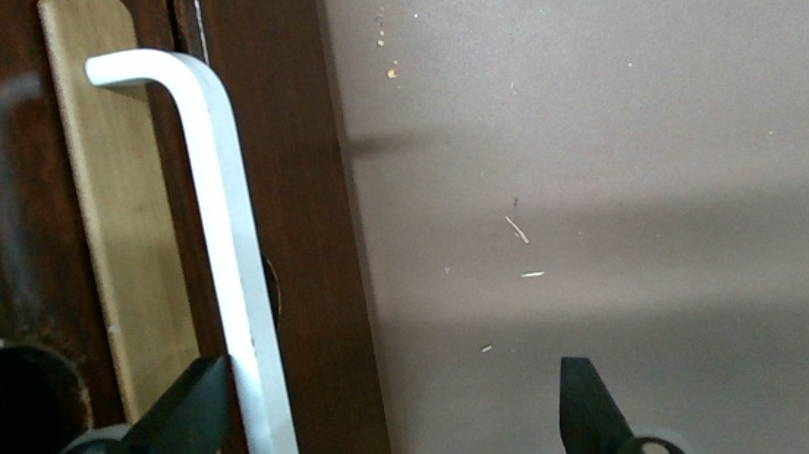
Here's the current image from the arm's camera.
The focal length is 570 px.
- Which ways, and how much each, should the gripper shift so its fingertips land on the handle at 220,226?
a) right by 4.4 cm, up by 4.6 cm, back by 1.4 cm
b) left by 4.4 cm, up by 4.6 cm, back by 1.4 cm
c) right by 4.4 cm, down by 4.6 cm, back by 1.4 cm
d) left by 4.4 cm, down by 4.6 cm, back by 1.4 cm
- b
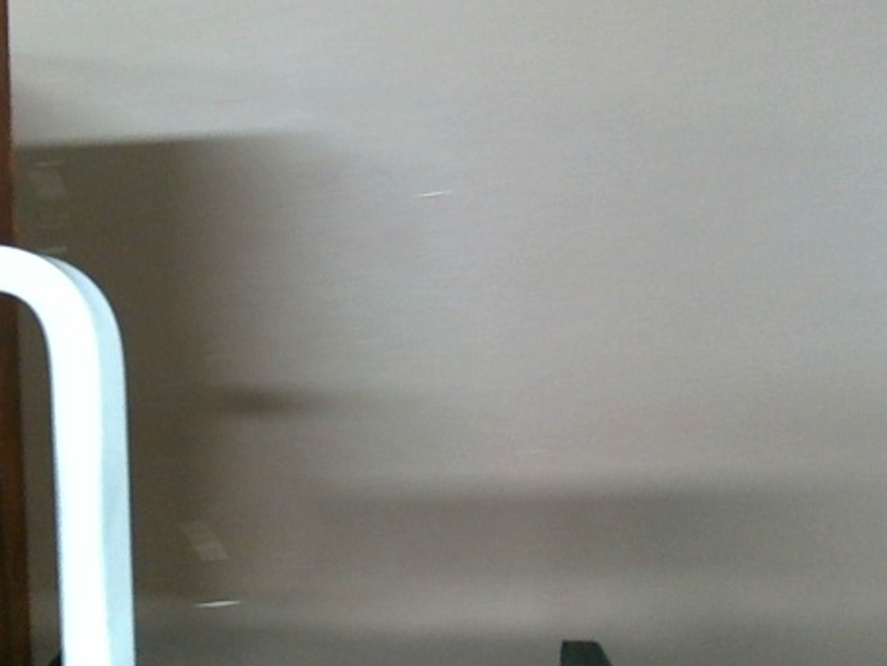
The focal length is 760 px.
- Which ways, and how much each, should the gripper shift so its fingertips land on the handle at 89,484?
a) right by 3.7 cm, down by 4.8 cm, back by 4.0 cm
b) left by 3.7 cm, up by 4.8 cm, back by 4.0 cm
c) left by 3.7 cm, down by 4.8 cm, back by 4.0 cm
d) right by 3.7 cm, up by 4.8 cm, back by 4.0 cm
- b
